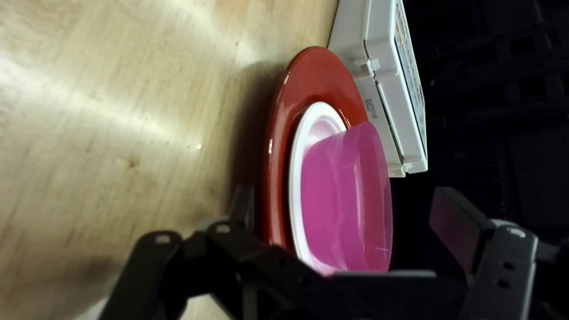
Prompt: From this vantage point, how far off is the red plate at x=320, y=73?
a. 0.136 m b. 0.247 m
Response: b. 0.247 m

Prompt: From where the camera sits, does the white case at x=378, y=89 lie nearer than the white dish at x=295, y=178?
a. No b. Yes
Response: a. No

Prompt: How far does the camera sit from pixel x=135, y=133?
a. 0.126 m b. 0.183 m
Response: a. 0.126 m

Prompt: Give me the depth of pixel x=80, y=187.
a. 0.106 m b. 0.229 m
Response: a. 0.106 m

